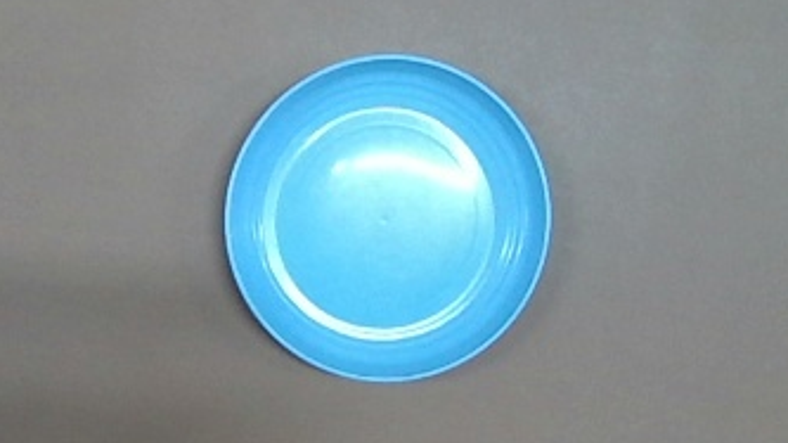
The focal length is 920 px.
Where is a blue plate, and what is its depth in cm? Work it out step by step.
Position in the image: (386, 197)
Edges: (225, 217), (550, 217)
Size in pixels = 550 − 225 = 325 px
Actual size ≈ 19.7 cm
Depth = focal length × actual size ÷ size in pixels = 920 × 19.7 ÷ 325 = 55.8 cm
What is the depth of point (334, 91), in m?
0.55
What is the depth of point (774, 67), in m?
0.56
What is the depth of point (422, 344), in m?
0.58
